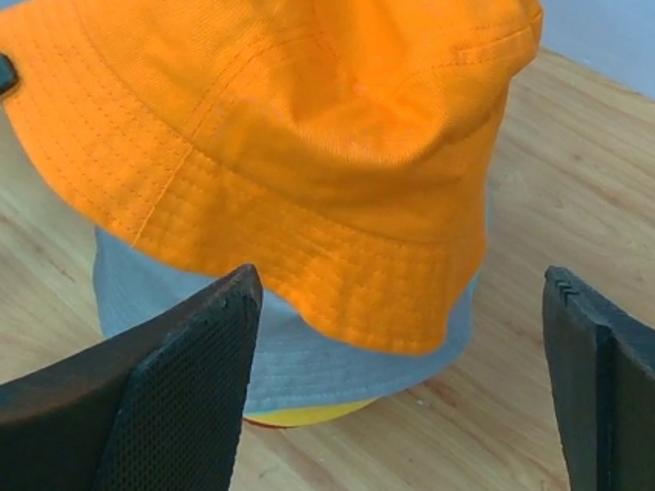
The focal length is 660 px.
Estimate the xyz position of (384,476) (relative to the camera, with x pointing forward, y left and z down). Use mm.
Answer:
(473, -42, 161)

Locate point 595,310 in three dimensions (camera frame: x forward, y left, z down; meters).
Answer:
(0.109, -0.046, 0.011)

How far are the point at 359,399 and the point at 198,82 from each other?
17.1cm

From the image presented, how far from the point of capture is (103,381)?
0.089 metres

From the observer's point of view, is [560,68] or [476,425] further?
[560,68]

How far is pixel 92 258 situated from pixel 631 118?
496mm

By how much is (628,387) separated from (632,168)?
52.1 centimetres

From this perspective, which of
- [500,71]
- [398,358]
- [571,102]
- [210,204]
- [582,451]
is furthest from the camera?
[571,102]

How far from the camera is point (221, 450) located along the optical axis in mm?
126

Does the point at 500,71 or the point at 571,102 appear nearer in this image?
the point at 500,71

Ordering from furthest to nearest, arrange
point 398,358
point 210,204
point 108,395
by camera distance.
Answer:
point 398,358, point 210,204, point 108,395

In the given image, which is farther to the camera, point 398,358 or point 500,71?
point 398,358

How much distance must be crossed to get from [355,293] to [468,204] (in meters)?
0.056

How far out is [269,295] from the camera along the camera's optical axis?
278 millimetres

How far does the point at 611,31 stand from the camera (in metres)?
0.546

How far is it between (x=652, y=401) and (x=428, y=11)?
177 mm

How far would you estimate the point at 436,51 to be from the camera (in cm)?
21.5

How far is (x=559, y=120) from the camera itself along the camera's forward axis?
1.909 ft

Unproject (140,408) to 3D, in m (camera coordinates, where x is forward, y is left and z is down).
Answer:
(0.092, 0.024, 0.021)

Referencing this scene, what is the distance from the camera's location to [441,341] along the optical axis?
28.1 centimetres

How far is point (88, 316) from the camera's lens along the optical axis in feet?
1.911

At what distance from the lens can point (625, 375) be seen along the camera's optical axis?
85mm

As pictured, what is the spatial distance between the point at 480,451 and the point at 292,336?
0.766 feet
